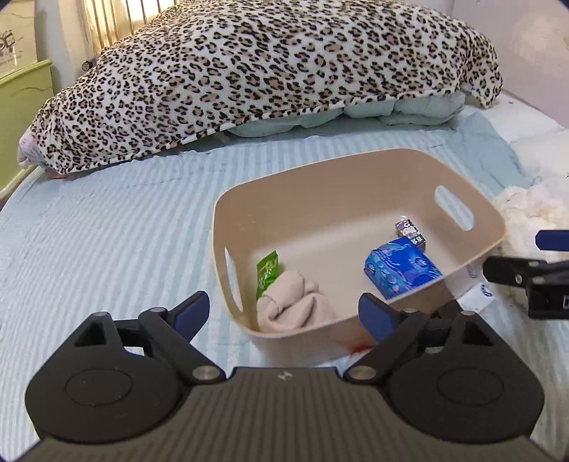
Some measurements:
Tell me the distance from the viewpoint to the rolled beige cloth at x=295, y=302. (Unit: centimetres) 23.5 centimetres, roughly.
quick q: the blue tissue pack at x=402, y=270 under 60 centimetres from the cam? Yes
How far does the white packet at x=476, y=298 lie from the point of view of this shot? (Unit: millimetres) 255 millimetres, roughly.
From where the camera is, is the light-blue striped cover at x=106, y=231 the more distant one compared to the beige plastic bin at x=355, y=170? Yes
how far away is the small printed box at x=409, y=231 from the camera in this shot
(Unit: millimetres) It's about 346 millimetres away.
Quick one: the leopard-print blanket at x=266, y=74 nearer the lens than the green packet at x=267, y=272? No
